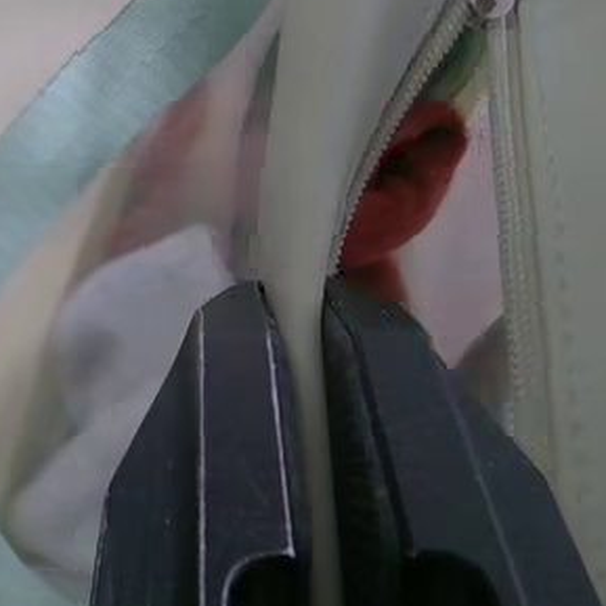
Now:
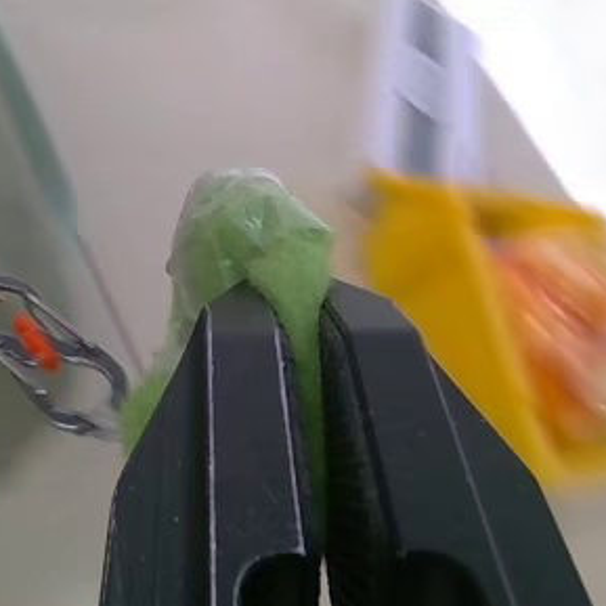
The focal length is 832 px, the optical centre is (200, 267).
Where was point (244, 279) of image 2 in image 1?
moved
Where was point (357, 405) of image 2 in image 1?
on the gripper
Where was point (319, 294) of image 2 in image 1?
moved
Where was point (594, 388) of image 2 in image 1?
out of view
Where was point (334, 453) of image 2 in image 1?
on the gripper
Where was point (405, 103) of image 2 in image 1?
out of view
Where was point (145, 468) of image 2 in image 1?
on the gripper
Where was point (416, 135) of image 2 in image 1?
out of view
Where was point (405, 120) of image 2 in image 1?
out of view
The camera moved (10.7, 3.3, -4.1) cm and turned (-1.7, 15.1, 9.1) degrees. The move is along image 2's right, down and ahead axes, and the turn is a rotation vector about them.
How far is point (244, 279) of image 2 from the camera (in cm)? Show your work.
In image 1: it moved, so can't triangulate
Estimated depth ~ 9.4 cm
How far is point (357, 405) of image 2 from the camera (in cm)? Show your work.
In image 1: it moves with the camera, so can't triangulate
Estimated depth ~ 6.8 cm
